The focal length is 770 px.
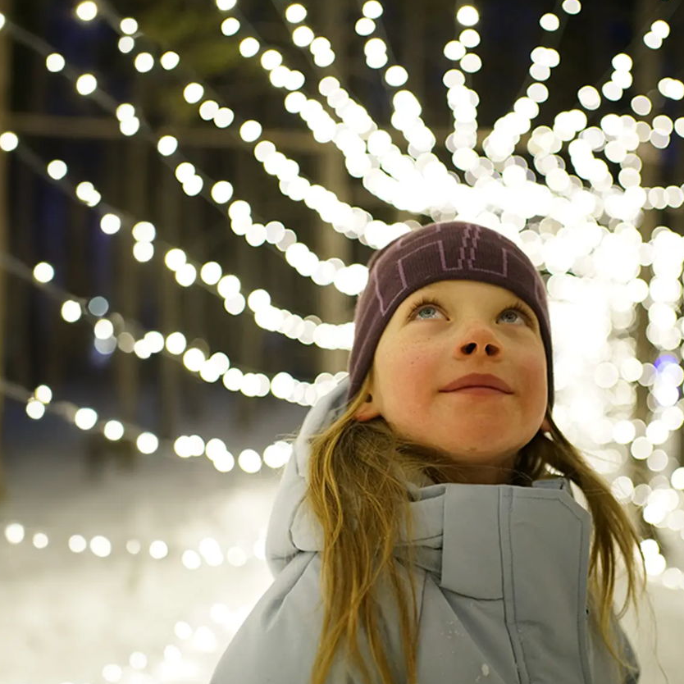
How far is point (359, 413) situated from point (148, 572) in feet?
9.15

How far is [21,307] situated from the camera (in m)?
8.72

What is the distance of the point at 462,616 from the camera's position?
1.12m

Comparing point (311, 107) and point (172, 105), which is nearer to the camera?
point (311, 107)

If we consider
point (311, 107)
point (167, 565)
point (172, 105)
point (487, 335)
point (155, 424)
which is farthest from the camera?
point (155, 424)

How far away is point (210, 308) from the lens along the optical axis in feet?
33.0

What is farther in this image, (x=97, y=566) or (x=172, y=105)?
(x=172, y=105)

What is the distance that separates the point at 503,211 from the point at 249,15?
3500 mm

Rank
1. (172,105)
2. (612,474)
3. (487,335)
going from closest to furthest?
(487,335)
(612,474)
(172,105)

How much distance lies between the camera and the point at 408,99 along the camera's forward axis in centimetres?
324

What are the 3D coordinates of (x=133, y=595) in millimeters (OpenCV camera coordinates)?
(-945, 1144, 3509)

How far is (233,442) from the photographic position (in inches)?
305

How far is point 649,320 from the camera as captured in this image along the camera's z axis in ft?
13.2

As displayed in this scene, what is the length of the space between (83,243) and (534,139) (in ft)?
18.6

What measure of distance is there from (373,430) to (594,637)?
0.51 meters

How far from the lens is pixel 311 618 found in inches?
43.4

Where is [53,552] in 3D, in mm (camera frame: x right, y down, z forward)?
(-1494, 1089, 4000)

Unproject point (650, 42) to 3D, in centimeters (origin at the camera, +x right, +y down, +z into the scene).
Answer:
(115, -111, 287)

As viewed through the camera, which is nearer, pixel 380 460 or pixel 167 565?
pixel 380 460

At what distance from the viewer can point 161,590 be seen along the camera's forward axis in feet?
11.7

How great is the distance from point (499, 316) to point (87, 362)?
12.1 metres

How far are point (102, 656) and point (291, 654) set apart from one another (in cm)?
217

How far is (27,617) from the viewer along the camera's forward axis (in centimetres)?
325
